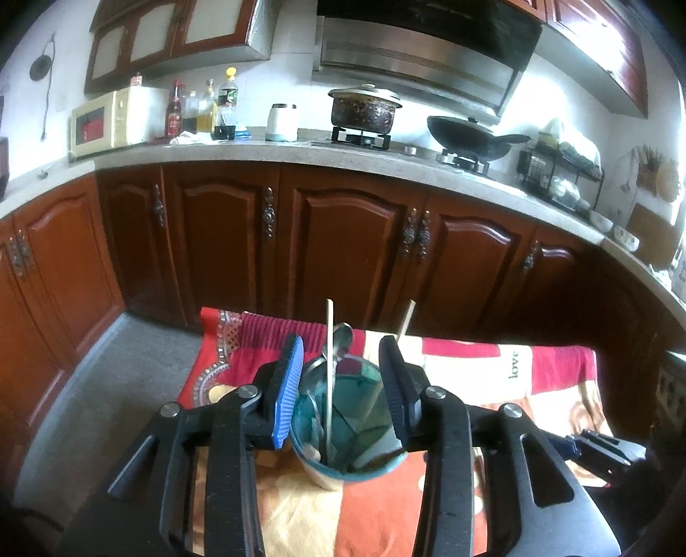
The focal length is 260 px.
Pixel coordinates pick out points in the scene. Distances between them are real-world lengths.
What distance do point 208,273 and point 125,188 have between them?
1.514 ft

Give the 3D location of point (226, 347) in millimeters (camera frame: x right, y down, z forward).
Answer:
(-189, 111, 404)

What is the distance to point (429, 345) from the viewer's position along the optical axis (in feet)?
1.32

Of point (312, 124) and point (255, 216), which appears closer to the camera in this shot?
point (255, 216)

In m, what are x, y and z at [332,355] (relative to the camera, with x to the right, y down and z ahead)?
(-0.006, 0.067, 0.230)

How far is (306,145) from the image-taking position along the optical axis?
0.63 metres

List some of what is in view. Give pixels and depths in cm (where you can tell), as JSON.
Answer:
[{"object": "cup", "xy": [369, 469], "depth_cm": 18.7}, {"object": "microwave", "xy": [107, 122]}, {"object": "pot", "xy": [365, 112], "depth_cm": 68.6}, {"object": "chopstick", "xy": [329, 343], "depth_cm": 22.8}, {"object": "wok", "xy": [472, 137], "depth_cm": 68.7}]

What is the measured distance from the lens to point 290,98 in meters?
0.98

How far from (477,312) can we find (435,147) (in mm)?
761

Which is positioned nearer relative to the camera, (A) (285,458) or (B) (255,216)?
(A) (285,458)

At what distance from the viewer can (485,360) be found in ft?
1.29

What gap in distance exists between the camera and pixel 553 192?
867mm

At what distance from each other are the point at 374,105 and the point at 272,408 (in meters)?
0.84

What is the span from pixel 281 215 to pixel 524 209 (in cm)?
71.2

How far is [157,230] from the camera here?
2.444ft

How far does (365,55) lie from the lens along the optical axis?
2.591 ft

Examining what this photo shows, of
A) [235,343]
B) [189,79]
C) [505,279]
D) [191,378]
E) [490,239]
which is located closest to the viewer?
[191,378]

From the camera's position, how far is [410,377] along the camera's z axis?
89 millimetres
